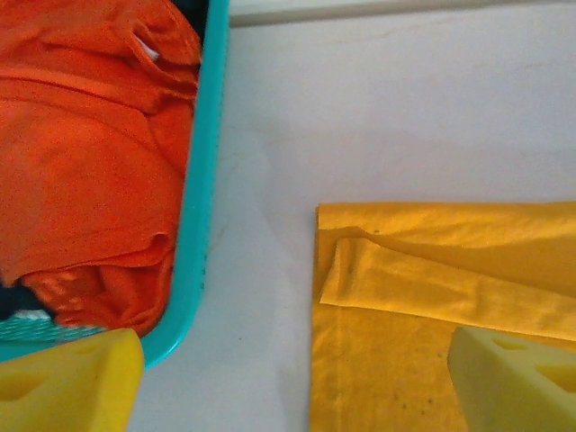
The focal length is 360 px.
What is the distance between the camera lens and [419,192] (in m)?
0.276

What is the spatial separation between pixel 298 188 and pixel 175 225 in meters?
0.126

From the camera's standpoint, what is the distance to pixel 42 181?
0.219 meters

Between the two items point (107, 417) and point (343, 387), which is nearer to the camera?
point (107, 417)

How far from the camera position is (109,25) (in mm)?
254

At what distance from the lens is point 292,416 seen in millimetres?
232

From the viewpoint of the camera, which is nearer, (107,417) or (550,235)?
(107,417)

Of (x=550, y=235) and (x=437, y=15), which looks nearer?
(x=550, y=235)

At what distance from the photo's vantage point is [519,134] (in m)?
0.282

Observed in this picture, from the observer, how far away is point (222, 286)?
27.0cm

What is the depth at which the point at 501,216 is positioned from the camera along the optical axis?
254mm

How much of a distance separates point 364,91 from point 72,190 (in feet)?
0.801

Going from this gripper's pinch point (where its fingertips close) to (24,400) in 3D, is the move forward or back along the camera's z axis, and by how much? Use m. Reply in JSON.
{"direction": "back", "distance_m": 0.034}

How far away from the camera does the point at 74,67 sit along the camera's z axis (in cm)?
24.5

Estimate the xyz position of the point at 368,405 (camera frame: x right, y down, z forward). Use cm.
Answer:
(5.2, 12.2, 22.7)

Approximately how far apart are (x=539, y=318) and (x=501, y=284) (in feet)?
0.096

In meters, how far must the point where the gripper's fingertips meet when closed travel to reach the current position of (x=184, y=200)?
0.114

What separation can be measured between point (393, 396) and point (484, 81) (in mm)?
266

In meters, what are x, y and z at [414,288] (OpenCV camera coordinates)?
(0.087, 0.050, 0.243)

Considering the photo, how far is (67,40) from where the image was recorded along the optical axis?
0.837ft

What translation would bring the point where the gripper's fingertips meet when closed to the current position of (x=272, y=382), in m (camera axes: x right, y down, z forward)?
(-0.013, 0.079, 0.148)

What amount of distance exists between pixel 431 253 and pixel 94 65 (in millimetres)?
276

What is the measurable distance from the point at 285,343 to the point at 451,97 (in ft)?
0.802

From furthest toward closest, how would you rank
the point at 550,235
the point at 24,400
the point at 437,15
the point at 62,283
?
the point at 437,15 → the point at 550,235 → the point at 62,283 → the point at 24,400

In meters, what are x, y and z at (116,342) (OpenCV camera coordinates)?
(-0.041, 0.030, 0.083)

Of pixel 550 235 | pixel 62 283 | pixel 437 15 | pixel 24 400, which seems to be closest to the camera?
pixel 24 400

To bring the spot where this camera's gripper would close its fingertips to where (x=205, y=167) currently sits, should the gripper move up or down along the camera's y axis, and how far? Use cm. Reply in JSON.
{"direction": "up", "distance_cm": 6.0}
